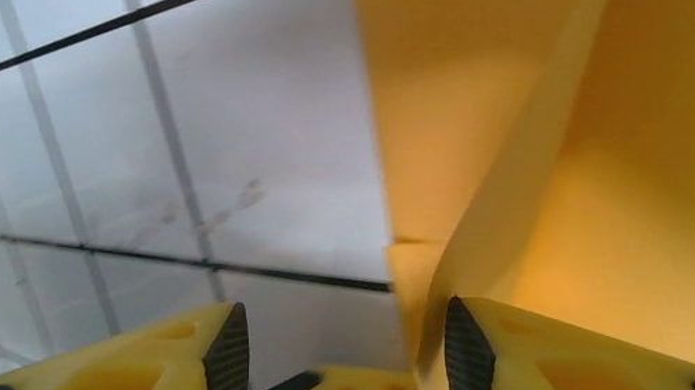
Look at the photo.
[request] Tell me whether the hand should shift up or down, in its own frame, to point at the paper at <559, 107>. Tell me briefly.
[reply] It's up.
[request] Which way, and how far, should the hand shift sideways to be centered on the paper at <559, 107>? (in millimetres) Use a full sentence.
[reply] The horizontal offset in the image from the tool tip to the paper at <559, 107> is 47 millimetres to the right.
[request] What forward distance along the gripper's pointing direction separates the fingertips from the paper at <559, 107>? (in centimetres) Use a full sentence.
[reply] Measured along the approach axis, the fingertips are short of the paper at <559, 107> by 4.1 centimetres.
